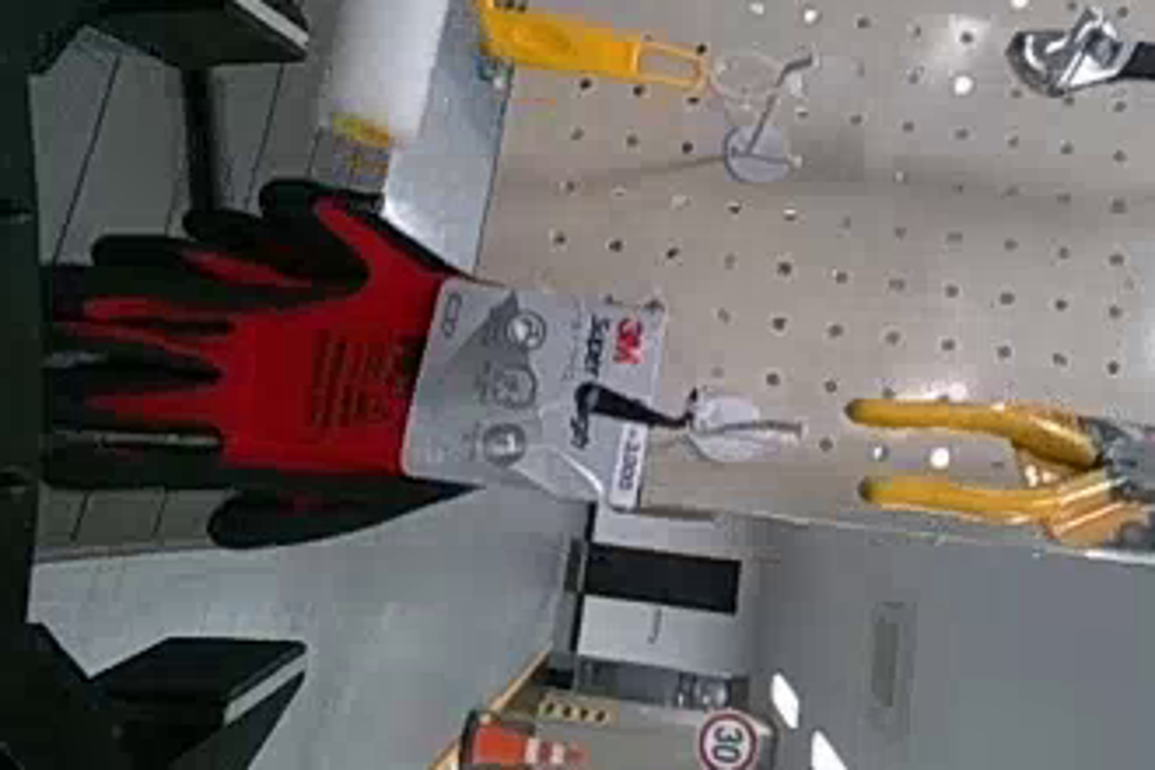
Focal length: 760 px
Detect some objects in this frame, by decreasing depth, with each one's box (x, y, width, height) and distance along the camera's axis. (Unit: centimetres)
- metal pegboard hook: [724, 52, 92, 130], 39.7 cm
- red black work glove: [46, 182, 423, 364], 26.2 cm

